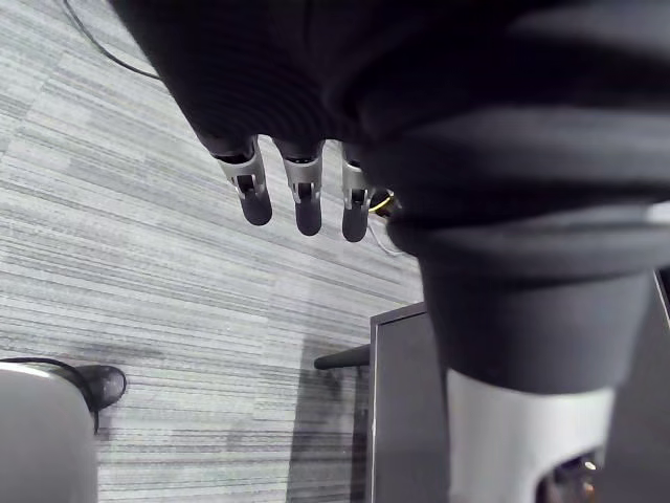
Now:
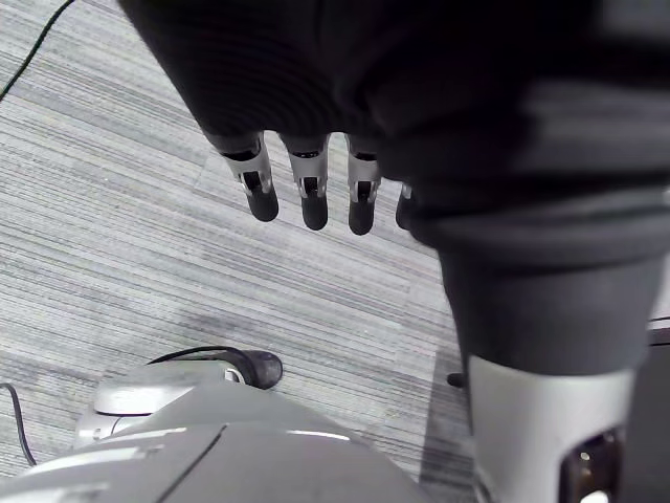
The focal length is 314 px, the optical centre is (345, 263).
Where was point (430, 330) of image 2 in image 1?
[297, 320]
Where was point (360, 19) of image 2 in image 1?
on the gripper
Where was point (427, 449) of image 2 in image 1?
[297, 433]
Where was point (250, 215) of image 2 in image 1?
[74, 209]
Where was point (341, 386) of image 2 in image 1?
[202, 388]
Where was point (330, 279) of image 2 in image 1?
[184, 277]
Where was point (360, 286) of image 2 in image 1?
[220, 282]
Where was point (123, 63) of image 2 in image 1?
out of view
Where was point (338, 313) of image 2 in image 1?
[195, 313]
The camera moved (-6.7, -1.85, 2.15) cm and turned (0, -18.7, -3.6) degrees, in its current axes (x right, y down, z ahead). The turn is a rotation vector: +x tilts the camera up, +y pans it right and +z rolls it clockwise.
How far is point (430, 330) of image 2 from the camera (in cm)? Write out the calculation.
In image 1: (297, 320)
Lens distortion: small
Without the rotation = (297, 320) rotated by (0, 18.7, 3.6) degrees = (397, 320)
Disparity in x = 397 - 430 = -33 px
Pixels from centre = 397 - 345 = 52 px
Depth = (focal length * move right - pixels from centre * move ahead) / disparity = (314 * (-6.7) - 52 * 2.15) / (-33) = (-2103.8 - 111.8) / (-33) = -2215.6 / (-33) = 67.1 cm
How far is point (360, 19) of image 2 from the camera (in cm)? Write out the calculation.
In image 1: it moves with the camera, so can't triangulate
Estimated depth ~ 4.0 cm
